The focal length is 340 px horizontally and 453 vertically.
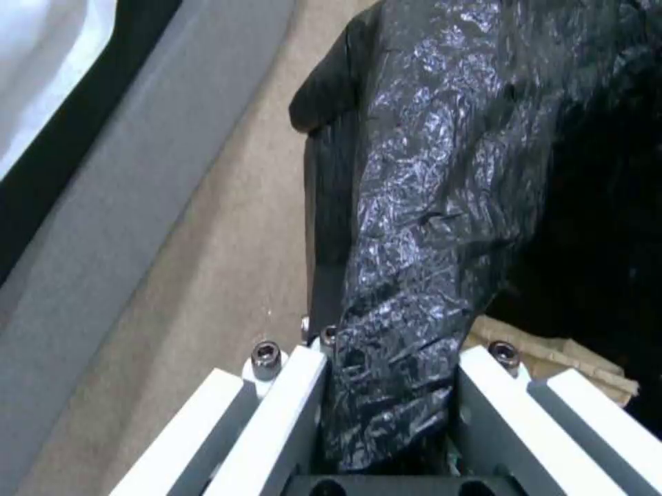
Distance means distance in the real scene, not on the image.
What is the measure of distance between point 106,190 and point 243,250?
7.29 inches

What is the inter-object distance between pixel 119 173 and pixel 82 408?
240 mm

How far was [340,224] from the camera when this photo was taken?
13.7 centimetres

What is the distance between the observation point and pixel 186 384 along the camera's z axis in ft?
1.445

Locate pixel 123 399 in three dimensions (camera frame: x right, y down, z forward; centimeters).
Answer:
(-27.4, 14.5, 43.7)

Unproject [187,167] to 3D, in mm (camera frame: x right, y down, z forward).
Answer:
(-218, -95, 506)

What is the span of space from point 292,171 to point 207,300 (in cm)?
20.4

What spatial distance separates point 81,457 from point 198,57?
412 mm

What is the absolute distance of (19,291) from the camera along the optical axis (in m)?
0.320

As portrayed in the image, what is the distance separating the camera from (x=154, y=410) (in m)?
0.430

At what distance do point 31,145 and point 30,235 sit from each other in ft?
0.207

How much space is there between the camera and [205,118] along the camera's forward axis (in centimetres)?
50.6

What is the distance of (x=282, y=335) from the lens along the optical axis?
1.505 feet

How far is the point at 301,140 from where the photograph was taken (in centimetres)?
58.3

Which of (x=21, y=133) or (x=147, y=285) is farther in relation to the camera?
(x=147, y=285)

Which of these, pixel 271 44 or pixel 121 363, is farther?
pixel 271 44

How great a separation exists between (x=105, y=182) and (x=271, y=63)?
37.2 cm

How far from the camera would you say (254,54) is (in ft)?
1.900

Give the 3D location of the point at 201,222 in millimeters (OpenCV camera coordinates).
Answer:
(-207, -35, 531)

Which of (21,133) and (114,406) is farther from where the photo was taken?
(114,406)

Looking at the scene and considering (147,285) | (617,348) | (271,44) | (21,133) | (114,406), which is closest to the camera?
(617,348)

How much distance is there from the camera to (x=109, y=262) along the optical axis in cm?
42.2

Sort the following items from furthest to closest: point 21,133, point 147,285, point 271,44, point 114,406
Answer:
point 271,44 > point 147,285 > point 114,406 > point 21,133
